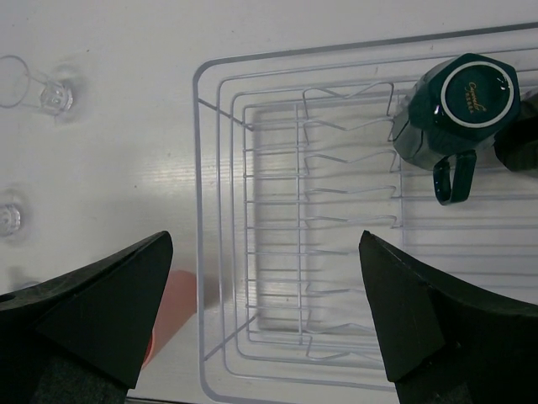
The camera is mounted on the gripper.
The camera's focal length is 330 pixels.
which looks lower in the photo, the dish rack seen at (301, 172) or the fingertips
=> The fingertips
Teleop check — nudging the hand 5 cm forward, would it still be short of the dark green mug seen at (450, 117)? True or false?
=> True
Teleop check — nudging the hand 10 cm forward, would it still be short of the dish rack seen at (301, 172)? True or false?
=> True
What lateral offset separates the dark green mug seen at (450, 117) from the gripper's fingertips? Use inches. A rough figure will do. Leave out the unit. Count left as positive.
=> -5
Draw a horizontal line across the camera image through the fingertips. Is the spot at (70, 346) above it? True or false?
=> False
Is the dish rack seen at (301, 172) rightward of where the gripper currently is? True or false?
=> True
